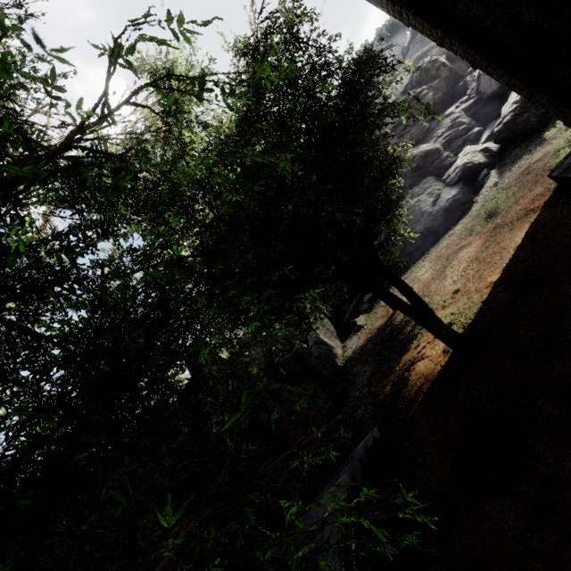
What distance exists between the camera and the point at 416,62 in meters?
42.1

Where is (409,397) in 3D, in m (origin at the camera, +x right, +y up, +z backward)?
(4.05, -3.64, -9.28)

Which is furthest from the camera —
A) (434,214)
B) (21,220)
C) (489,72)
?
(434,214)

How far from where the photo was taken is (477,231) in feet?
45.3

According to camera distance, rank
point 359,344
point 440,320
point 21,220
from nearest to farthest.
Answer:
point 21,220 < point 440,320 < point 359,344

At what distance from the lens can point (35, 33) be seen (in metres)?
0.44

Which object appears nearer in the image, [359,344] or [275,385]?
[275,385]

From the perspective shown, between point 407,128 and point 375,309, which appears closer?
point 375,309

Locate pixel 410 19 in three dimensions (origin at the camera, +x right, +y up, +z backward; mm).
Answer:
(4974, 10567, -11328)

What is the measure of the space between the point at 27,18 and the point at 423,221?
836 inches

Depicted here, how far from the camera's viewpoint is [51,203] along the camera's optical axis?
319 centimetres

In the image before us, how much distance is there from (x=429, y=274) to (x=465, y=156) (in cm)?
906

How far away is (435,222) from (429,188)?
2.95 metres

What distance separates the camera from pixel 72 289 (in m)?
1.24

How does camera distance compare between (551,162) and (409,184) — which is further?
(409,184)

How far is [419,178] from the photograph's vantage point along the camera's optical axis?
73.2 feet

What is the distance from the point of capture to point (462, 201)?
59.1ft

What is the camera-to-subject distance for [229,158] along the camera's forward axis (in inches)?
41.8

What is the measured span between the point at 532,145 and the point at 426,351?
13.5m

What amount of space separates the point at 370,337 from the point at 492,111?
19066mm

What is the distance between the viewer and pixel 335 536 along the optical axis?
5.76 metres

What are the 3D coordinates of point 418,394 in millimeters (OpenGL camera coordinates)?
(4252, -3484, -9102)

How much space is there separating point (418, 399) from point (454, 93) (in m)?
26.7
